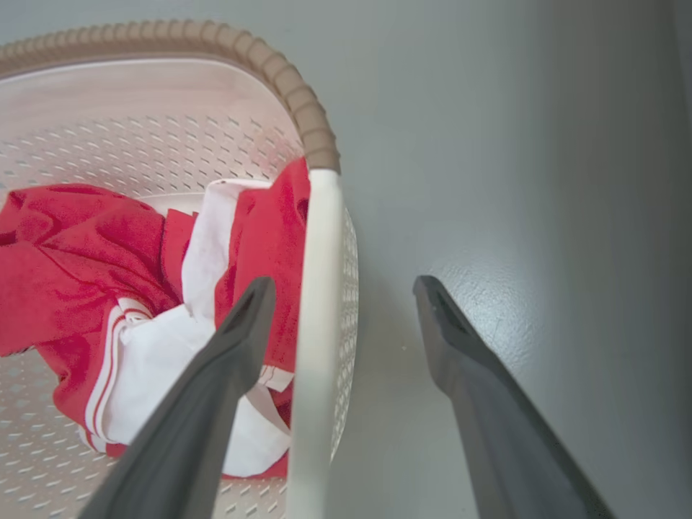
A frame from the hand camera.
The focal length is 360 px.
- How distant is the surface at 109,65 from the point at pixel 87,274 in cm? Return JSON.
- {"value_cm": 10.6}
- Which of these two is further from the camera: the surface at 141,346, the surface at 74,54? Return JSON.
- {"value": "surface at 141,346"}
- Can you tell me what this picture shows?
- A pale perforated basket with a brown section on its rim holds crumpled red and white fabric on a plain grey surface, with two dark gripper fingers reaching in from the bottom of the view.
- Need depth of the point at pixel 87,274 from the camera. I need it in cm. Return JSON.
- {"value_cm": 18.3}
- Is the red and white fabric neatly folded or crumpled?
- Crumpled up.
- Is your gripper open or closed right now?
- My gripper is open.
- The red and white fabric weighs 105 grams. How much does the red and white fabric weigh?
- The red and white fabric weighs 105 grams.
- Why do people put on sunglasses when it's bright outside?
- People wear sunglasses to protect their eyes from glare and strong sunlight.
